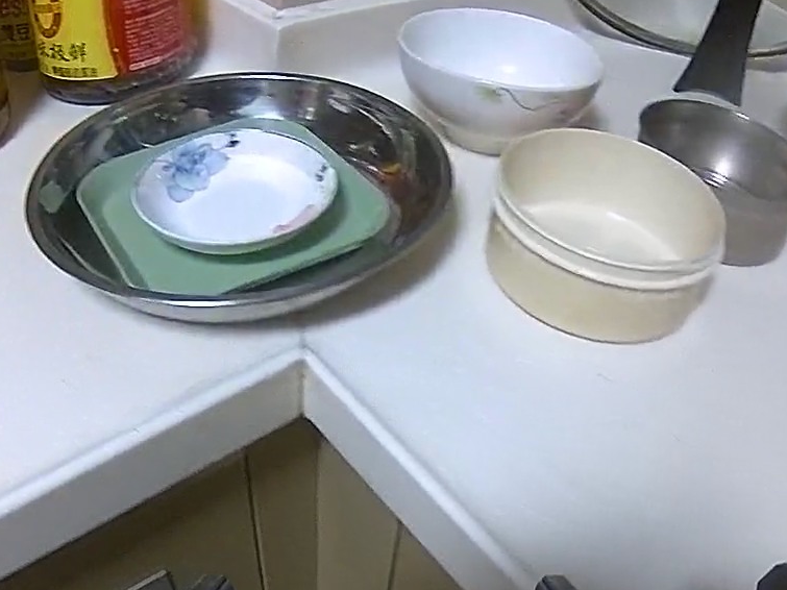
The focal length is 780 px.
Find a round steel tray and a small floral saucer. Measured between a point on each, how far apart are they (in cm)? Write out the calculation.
Round steel tray: pixel (366, 128), depth: about 41.3 cm
Small floral saucer: pixel (245, 190), depth: about 39.6 cm
Offset in the image plane: about 7.5 cm
Depth offset = 41.3 - 39.6 = 1.7 cm
Total distance = sqrt(offset in the image plane^2 + depth offset^2) = sqrt(7.5^2 + 1.7^2) = 7.7 cm
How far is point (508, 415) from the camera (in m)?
0.319
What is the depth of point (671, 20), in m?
0.659
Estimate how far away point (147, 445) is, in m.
0.302
